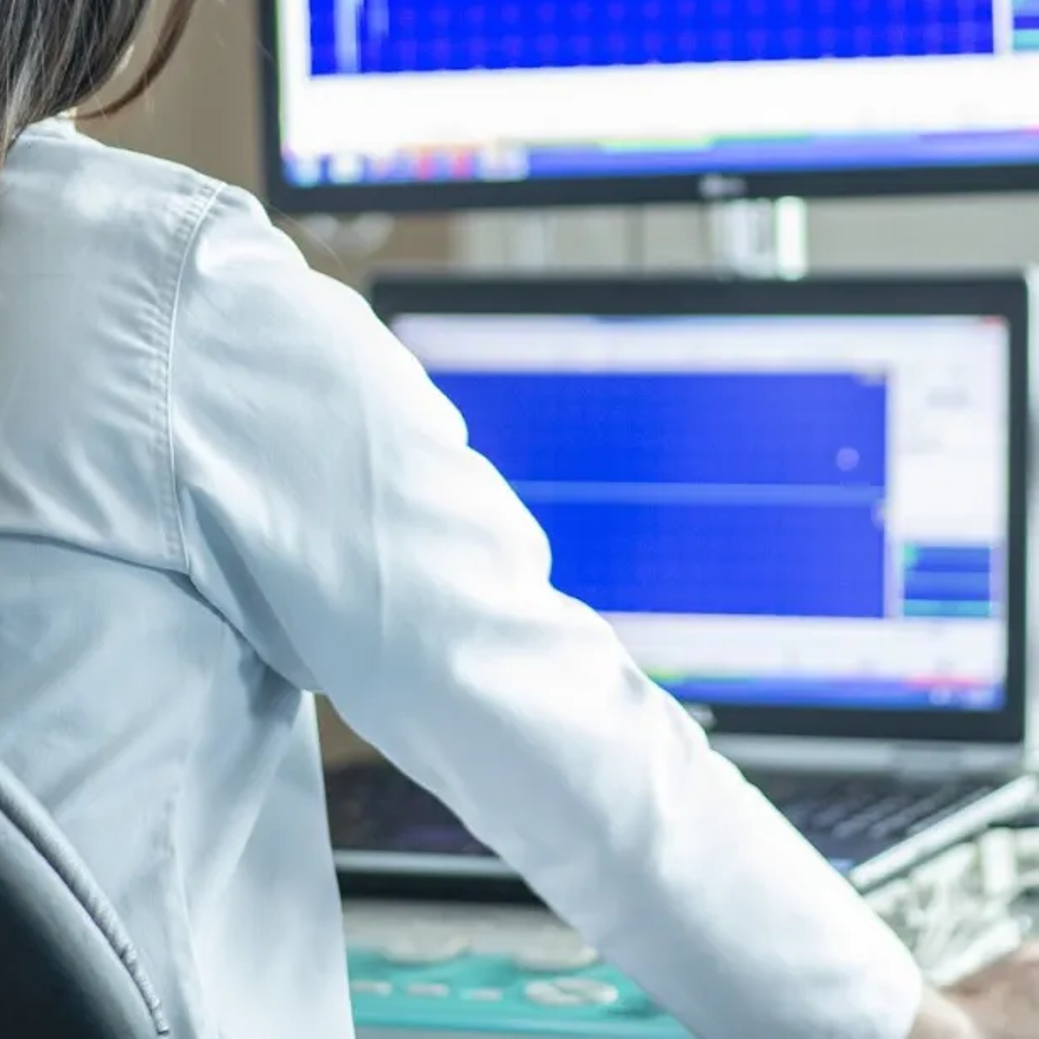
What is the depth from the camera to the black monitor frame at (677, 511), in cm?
246.3
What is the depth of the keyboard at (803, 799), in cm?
239.4
